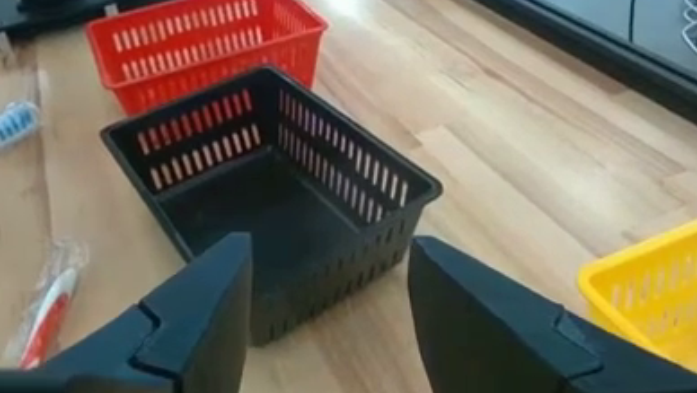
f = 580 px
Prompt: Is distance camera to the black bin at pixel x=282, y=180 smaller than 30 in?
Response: Yes.

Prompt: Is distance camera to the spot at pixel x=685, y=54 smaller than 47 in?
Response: No.

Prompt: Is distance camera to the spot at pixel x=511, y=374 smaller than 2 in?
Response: No.

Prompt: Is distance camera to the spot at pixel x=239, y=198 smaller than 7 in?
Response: No.

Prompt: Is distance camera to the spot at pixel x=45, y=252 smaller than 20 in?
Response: Yes.

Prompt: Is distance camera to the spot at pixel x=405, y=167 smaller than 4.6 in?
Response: No.

